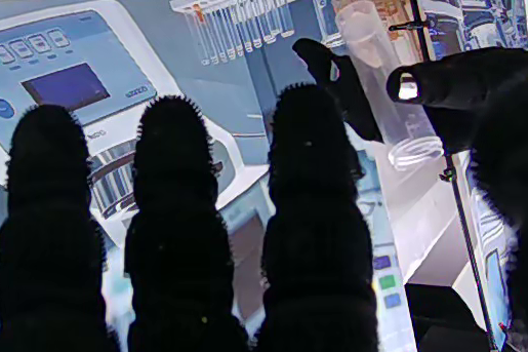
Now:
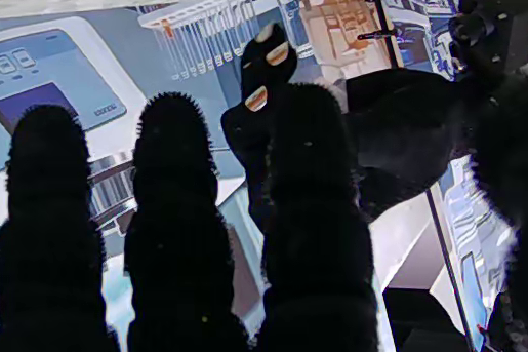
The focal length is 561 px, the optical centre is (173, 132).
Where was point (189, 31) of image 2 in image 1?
[220, 16]
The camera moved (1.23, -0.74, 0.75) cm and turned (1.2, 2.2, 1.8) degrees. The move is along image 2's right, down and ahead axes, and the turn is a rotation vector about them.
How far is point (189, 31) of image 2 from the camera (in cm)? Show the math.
Same point in image 1: (220, 16)
Lens distortion: small
Corrected for the turn = (220, 16) rotated by (-1.2, -2.2, -1.8) degrees = (195, 27)
Parallax in x = 195 - 189 = 6 px, too small to triangulate
Depth ≈ 116.5 cm
